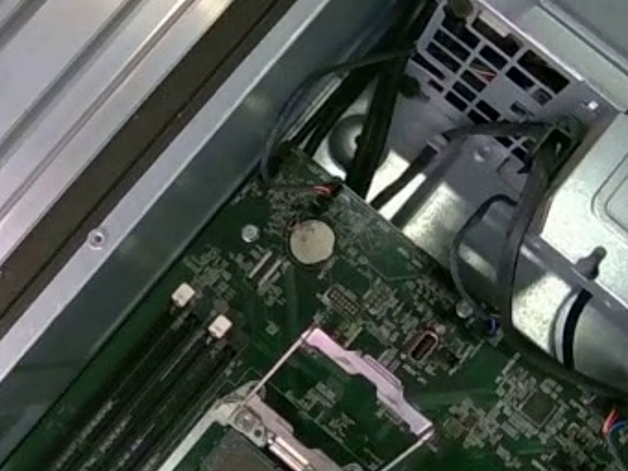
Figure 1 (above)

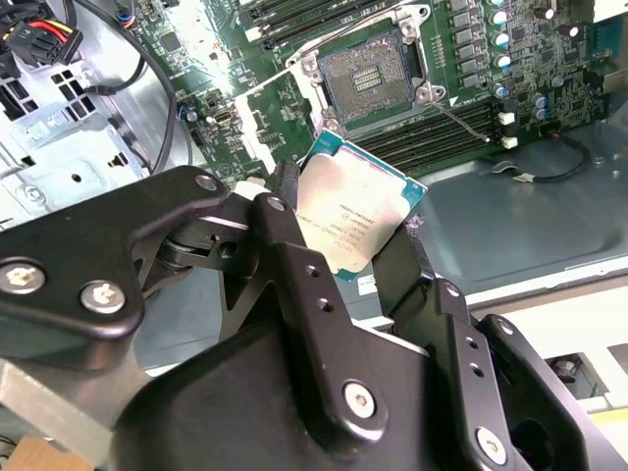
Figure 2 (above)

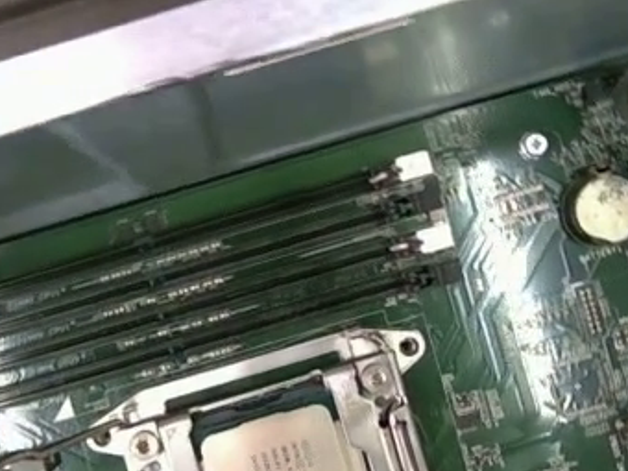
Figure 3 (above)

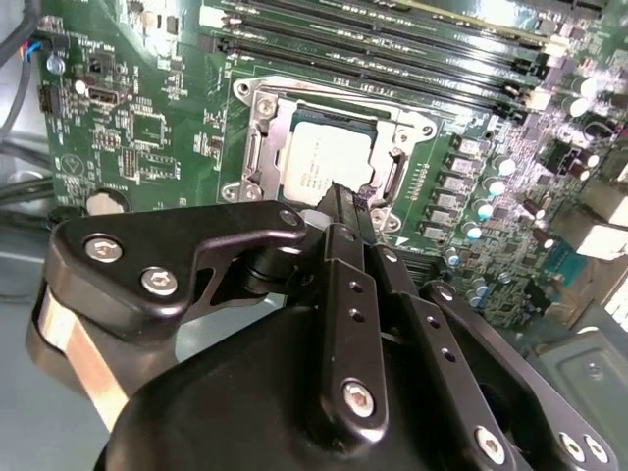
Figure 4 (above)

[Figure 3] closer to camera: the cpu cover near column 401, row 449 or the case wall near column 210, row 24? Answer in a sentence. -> From the camera's viewpoint, the closer of the cpu cover near column 401, row 449 and the case wall near column 210, row 24 is the case wall.
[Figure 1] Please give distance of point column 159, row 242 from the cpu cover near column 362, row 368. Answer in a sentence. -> The distance separating point column 159, row 242 and the cpu cover near column 362, row 368 is roughly 91 mm.
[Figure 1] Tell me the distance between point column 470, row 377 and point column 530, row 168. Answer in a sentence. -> From point column 470, row 377 to point column 530, row 168 it is 103 mm.
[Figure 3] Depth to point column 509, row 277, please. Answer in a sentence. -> The distance from the camera to point column 509, row 277 is 221 mm.
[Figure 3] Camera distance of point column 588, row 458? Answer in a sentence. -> Relative to the camera, point column 588, row 458 sits at a depth of 221 mm.
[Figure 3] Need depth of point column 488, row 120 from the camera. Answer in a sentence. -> Along the camera's viewing axis, point column 488, row 120 is 223 mm out.
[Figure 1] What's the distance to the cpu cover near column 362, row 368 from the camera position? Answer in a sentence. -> Seen from the camera, the cpu cover near column 362, row 368 lies at a depth of 272 mm.
